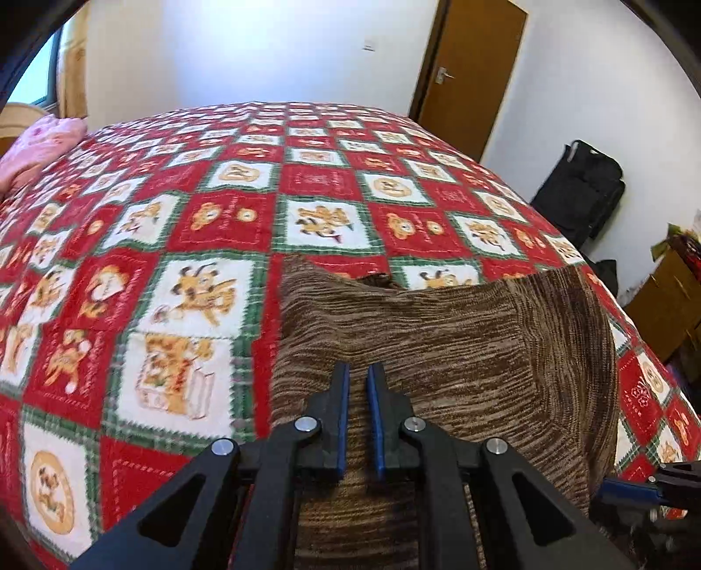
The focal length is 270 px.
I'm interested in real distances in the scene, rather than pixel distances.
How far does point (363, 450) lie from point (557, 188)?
2042mm

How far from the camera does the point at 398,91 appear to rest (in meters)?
1.61

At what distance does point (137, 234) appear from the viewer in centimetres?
18.5

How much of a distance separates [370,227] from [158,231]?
20.3 cm

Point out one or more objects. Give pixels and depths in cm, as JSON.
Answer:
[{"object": "brown knit garment", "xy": [460, 351], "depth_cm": 13.2}]

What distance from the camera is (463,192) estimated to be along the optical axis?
1.210 feet

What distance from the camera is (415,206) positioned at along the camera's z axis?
11.80 inches

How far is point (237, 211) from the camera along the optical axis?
0.23m

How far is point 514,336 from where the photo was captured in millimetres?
140

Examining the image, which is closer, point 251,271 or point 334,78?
point 251,271

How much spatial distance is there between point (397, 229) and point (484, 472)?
236 mm

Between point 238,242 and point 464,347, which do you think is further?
point 238,242

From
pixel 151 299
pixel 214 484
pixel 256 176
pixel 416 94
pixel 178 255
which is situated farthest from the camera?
pixel 416 94

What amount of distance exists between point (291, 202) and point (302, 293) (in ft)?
0.51

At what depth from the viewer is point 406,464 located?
64mm

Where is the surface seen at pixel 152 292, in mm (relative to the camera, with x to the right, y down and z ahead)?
(-143, -7, 153)

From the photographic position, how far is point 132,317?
0.14 m

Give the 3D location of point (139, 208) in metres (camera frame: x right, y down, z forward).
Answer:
(-0.233, -0.103, 0.211)
